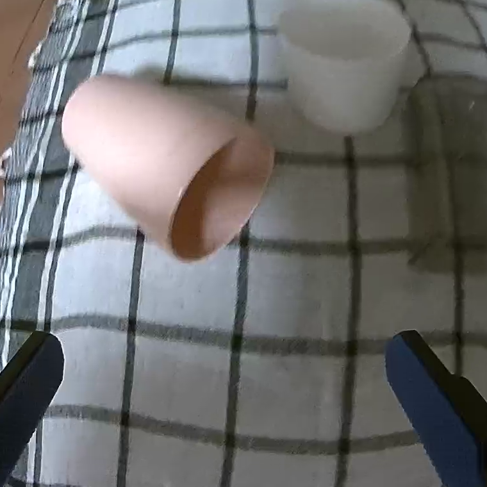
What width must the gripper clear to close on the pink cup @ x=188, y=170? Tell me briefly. About 6.1 centimeters across.
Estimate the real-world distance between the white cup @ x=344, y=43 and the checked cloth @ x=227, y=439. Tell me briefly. 21.0 centimeters or so.
